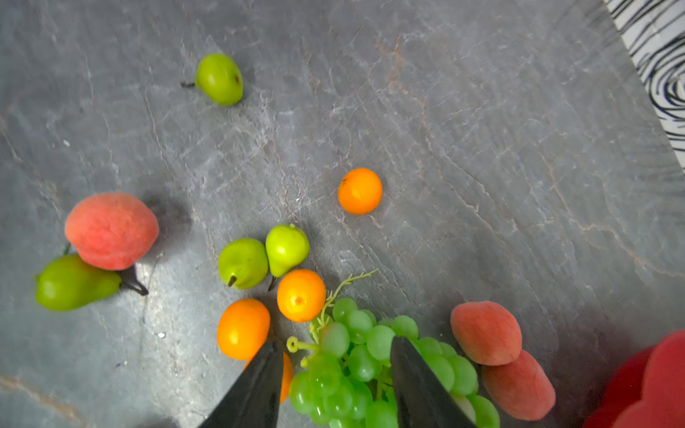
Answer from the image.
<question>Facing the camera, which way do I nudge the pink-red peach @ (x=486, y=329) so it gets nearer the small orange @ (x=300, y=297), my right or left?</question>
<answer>right</answer>
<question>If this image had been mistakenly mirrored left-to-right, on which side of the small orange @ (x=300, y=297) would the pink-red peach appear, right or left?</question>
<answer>left</answer>
